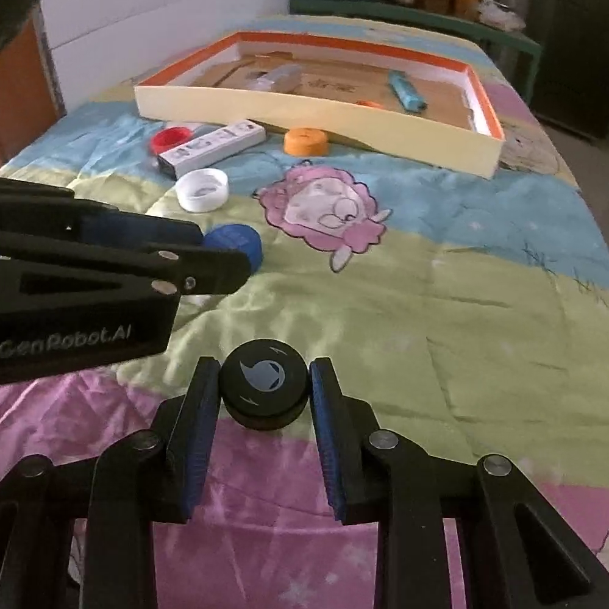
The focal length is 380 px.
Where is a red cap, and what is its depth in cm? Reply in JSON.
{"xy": [164, 140], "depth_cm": 26.3}
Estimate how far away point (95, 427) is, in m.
0.126
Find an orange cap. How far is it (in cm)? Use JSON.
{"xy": [299, 140], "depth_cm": 24.3}
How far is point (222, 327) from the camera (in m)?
0.158
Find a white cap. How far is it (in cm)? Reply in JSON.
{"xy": [201, 189], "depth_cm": 22.5}
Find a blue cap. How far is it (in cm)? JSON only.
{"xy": [228, 236], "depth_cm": 16.8}
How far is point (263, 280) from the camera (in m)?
0.175
